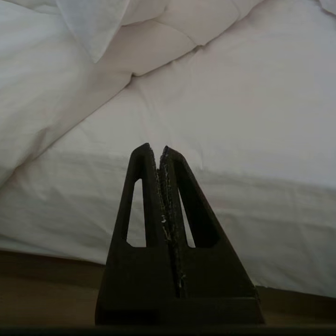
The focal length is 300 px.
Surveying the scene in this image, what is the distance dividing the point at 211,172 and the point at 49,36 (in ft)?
0.912

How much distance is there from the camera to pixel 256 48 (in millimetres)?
584

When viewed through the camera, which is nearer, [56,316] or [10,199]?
[10,199]

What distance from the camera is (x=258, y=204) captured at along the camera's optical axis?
1.289 ft

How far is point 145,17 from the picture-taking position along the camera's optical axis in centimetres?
38.4

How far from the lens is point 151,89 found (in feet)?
1.502

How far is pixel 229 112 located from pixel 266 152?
8.3 centimetres

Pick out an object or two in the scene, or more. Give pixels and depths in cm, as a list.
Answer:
- sheet (257,140): 40.8 cm

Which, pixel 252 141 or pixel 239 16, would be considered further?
pixel 239 16

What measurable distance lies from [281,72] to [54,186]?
0.411m

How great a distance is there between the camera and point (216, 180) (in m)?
0.386

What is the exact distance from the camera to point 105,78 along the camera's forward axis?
0.409 m

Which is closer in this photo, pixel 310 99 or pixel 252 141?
pixel 252 141

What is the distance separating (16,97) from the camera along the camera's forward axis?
35.7cm

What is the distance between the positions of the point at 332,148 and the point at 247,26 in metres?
0.366

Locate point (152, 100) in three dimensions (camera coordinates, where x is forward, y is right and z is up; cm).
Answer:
(44.2, -2.4, 9.9)

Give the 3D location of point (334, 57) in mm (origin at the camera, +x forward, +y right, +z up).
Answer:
(575, 300, 201)

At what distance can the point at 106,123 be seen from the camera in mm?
407
